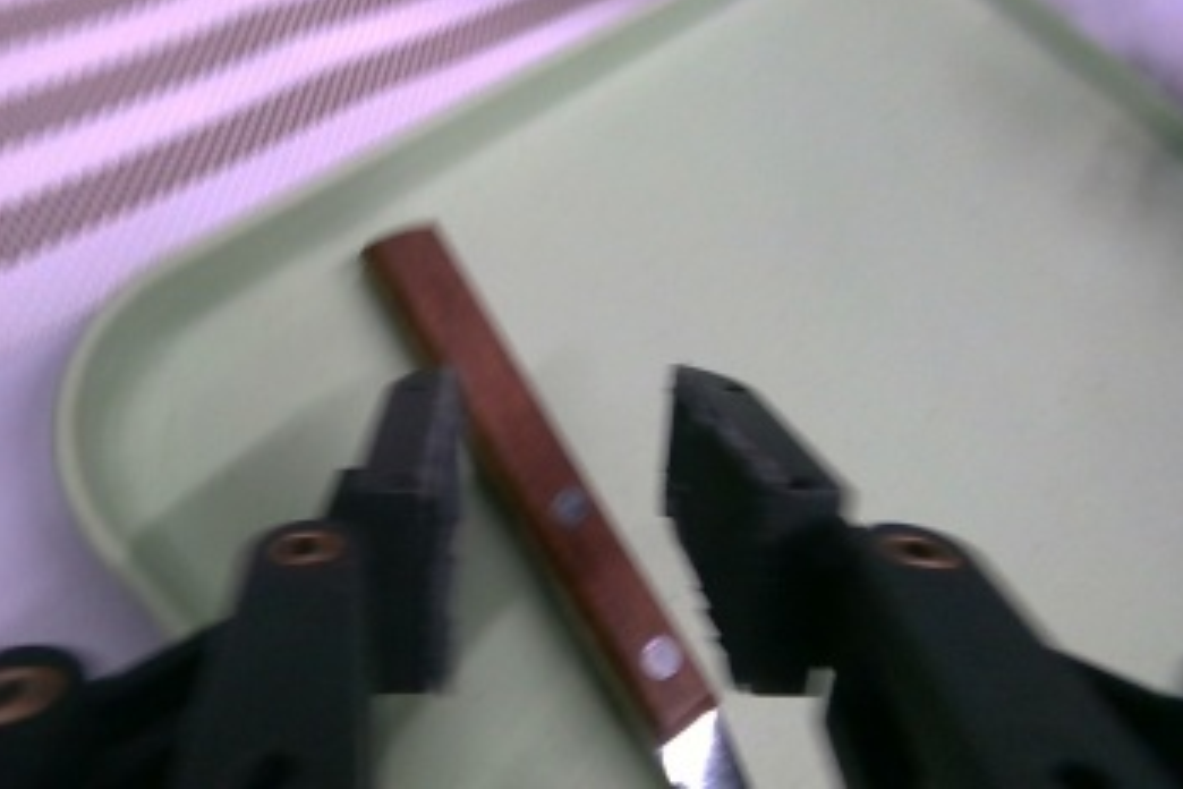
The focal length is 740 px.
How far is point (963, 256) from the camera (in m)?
0.215
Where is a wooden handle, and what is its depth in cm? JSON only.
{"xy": [528, 464], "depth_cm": 12.8}
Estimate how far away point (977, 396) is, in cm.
18.9
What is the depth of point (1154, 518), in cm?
18.9
